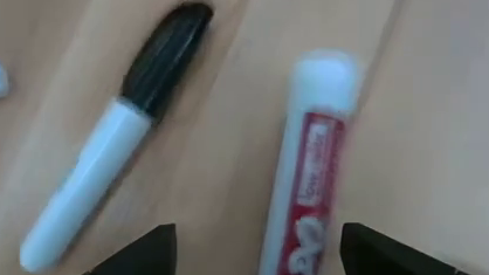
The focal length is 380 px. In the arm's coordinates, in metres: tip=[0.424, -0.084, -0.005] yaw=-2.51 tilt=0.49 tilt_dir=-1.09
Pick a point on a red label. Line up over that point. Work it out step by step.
Red label: pixel (302, 207)
Where the gripper would land: (263, 242)
Error right in the picture: about 0.007 m
Error up in the picture: about 0.008 m
Picture right, in the arm's axes = (cos(yaw), sin(yaw)) = (cos(-2.51), sin(-2.51)) = (-0.807, -0.590)
Picture up, in the arm's axes = (-sin(yaw), cos(yaw)) = (0.590, -0.807)
Move = error right * picture right + error up * picture up = 0.007 * (-0.807, -0.590) + 0.008 * (0.590, -0.807) = (-0.001, -0.011) m
Target = tip + move = (0.424, -0.084) + (-0.001, -0.011) = (0.423, -0.095) m
Length of the move = sqrt((-0.001)^2 + (-0.011)^2) = 0.011 m
Lined up before moving (within 0.02 m)? 0.011 < 0.02, so yes
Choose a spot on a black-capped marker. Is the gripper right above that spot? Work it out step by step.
Black-capped marker: pixel (115, 155)
Where the gripper would land: (263, 242)
Error right in the picture: about -0.041 m
Error up in the picture: about 0.022 m
Picture right, in the arm's axes = (cos(yaw), sin(yaw)) = (cos(-2.51), sin(-2.51)) = (-0.807, -0.590)
Picture up, in the arm's axes = (-sin(yaw), cos(yaw)) = (0.590, -0.807)
Move = error right * picture right + error up * picture up = -0.041 * (-0.807, -0.590) + 0.022 * (0.590, -0.807) = (0.046, 0.006) m
Target = tip + move = (0.424, -0.084) + (0.046, 0.006) = (0.470, -0.078) m
Length of the move = sqrt(0.046^2 + 0.006^2) = 0.046 m
Lined up (within 0.02 m)? 0.046 >= 0.02, so no
